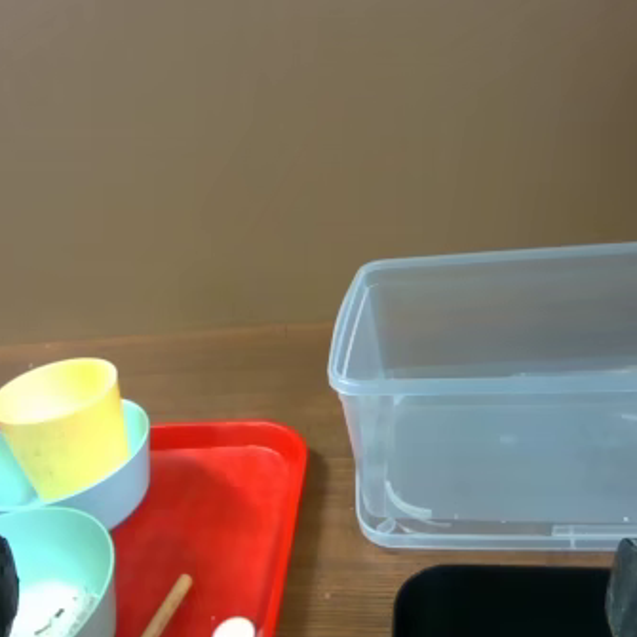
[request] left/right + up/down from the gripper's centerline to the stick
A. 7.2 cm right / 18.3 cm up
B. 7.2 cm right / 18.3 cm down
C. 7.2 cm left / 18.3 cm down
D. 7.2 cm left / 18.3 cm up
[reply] C.
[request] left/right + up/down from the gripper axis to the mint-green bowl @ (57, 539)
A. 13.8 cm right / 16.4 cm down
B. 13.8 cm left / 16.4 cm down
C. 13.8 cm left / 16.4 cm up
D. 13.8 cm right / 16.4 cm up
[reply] B.
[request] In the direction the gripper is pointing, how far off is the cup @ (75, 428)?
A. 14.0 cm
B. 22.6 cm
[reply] B.
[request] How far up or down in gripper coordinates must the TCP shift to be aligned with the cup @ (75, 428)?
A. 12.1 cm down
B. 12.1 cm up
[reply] A.
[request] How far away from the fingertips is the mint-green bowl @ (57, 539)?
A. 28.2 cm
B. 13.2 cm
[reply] A.
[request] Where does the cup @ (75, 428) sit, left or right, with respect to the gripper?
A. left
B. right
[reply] A.
